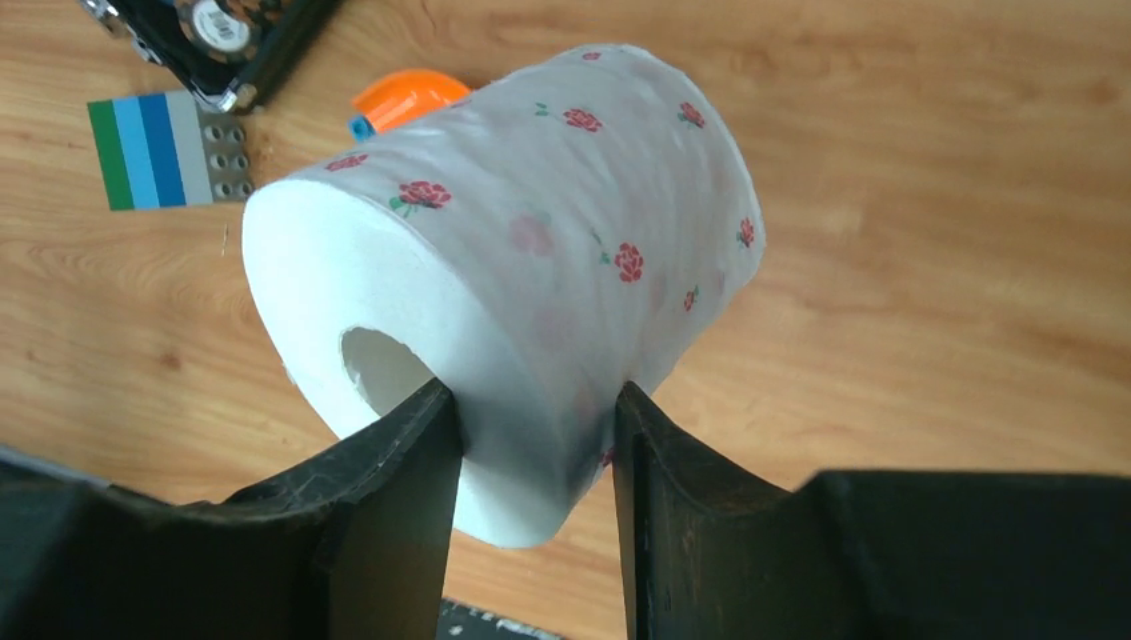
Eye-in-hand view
Query: Okay, the white roll at (512, 252) versus the striped toy block at (175, 163): which one's closer to the camera? Tell me briefly.
Result: Pretty sure it's the white roll.
Query: The white roll at (512, 252) less wide than 2.8 inches? (yes/no)
Result: No
Query: Could you tell me how long the white roll at (512, 252) is in the real world? No need to be exact. Tell me briefly.
Result: I'd put the white roll at (512, 252) at 6 inches.
